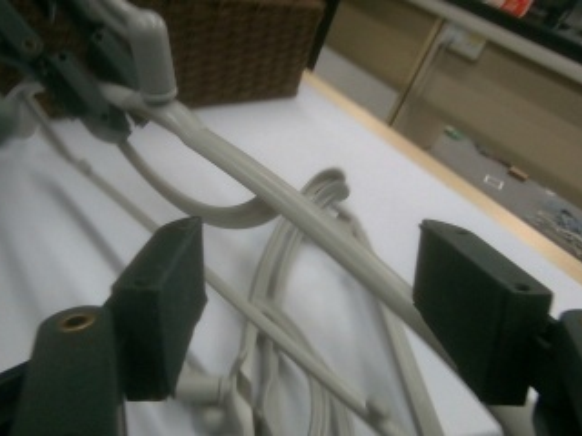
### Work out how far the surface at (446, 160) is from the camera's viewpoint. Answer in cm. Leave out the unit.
220.9

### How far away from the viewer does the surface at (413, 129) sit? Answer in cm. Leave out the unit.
203.7

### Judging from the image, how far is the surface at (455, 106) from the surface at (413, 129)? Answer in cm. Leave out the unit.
37.9

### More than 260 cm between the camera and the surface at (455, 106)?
no

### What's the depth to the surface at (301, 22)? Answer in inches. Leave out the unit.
18.7

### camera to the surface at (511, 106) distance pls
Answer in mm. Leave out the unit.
1517

